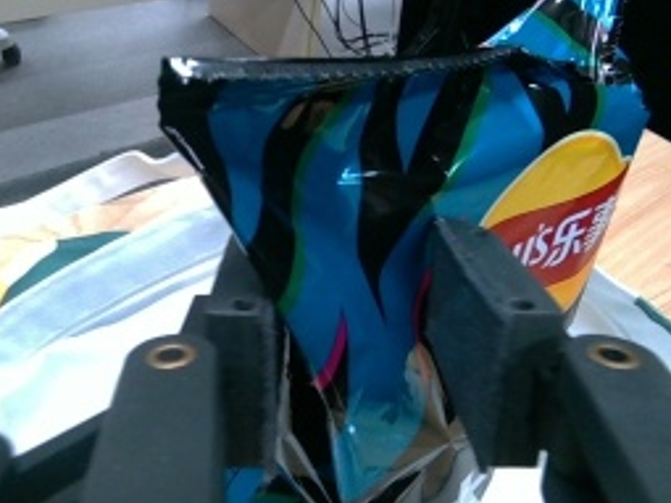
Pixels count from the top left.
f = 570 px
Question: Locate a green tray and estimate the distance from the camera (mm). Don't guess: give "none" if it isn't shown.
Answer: none

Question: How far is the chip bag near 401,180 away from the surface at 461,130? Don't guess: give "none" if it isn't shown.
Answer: about 14mm

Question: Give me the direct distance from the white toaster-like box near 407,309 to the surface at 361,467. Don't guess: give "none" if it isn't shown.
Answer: none

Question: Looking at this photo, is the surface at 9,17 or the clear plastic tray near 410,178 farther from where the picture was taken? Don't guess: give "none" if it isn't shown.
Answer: none

